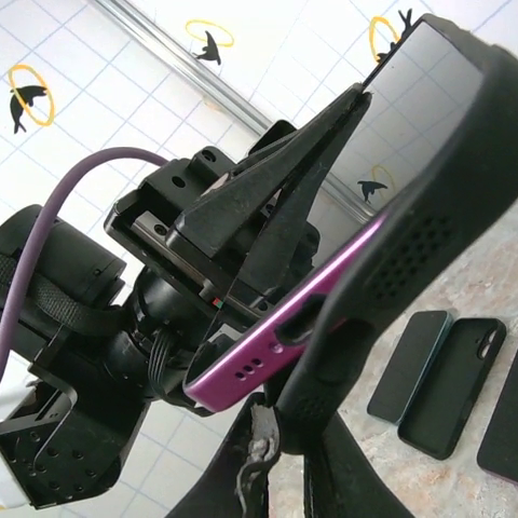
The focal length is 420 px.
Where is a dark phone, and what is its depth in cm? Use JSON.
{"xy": [414, 367], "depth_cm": 48.4}
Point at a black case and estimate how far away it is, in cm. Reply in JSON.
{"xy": [465, 383], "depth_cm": 41.1}
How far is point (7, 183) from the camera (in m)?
0.695
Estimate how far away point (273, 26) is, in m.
0.646
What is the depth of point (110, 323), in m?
0.219
